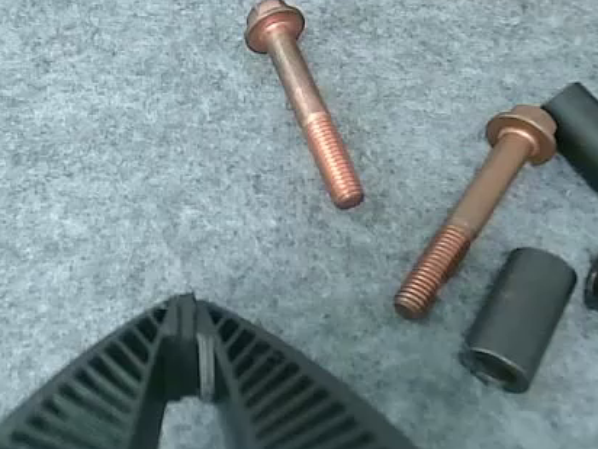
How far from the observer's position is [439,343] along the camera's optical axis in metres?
0.180

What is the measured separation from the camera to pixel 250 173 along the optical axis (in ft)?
0.656

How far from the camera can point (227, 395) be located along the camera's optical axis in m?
0.101

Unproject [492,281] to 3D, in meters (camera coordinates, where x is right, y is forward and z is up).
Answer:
(0.054, 0.190, -0.016)

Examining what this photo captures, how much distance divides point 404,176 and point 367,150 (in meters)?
0.014

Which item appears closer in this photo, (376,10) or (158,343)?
(158,343)

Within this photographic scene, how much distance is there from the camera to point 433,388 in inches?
6.86

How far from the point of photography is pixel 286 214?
19.4 centimetres

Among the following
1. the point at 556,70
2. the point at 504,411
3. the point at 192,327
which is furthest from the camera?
the point at 556,70

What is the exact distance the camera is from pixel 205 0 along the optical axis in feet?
0.767

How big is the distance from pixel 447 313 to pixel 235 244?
61mm

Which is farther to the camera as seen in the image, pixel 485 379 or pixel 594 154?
pixel 594 154

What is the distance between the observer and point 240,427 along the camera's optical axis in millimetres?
92

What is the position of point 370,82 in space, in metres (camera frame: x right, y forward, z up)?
(0.024, 0.222, 0.048)

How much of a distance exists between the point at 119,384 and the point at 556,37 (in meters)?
0.203

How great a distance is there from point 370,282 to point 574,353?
0.055 meters

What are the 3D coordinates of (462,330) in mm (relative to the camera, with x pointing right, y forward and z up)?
(43, 182, -28)

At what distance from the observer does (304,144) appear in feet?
0.680

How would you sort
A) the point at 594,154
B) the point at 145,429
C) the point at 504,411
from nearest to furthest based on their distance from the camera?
the point at 145,429 → the point at 504,411 → the point at 594,154

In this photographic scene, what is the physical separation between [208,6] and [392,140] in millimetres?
84

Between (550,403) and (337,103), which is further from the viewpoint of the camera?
(337,103)

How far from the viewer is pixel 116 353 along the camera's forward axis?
109mm

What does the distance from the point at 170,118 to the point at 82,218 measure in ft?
0.145
